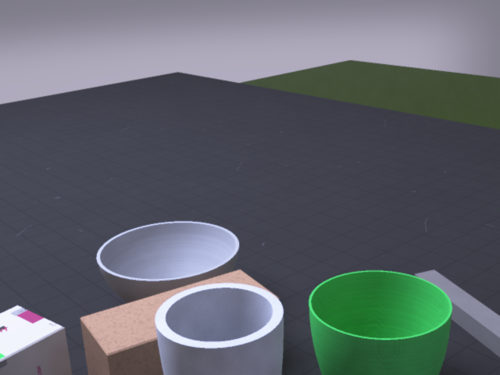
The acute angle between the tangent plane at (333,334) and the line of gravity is 1 degree.
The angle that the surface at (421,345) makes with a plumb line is 2 degrees.
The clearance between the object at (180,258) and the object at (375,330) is 7.9 centimetres.
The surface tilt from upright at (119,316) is 90 degrees.
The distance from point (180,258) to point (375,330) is 17.0 centimetres.
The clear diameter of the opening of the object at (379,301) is 7.4 centimetres.
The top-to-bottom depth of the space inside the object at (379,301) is 5.1 centimetres.
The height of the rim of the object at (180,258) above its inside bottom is 4.1 centimetres.
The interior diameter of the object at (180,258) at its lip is 9.5 centimetres.
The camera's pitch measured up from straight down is 71 degrees.
